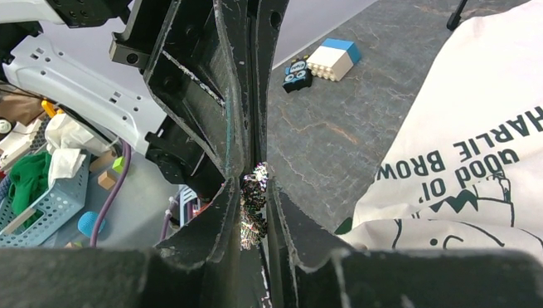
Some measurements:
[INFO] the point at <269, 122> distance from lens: 60.9 centimetres
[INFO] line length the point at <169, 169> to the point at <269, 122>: 20.7 centimetres
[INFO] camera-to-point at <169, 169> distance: 46.6 centimetres
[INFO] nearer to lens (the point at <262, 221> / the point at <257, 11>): the point at <262, 221>
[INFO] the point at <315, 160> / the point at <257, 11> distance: 34.8 centimetres
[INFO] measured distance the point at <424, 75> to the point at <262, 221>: 42.7 centimetres
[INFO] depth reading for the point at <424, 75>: 49.0 centimetres
